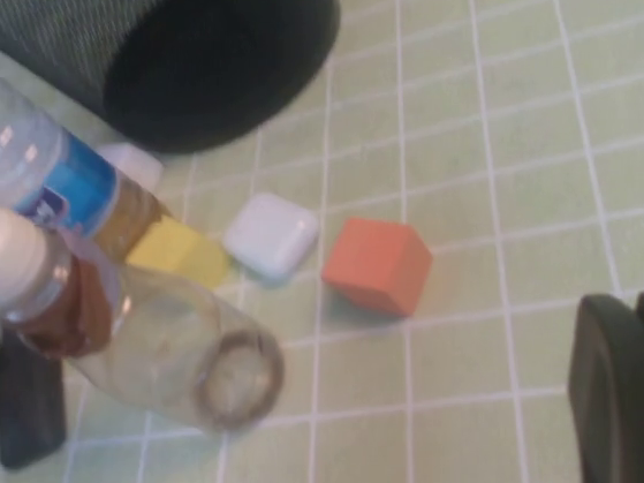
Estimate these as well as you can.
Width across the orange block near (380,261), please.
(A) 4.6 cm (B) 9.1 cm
(A)

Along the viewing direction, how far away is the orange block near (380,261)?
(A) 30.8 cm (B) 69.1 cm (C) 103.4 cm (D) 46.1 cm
(A)

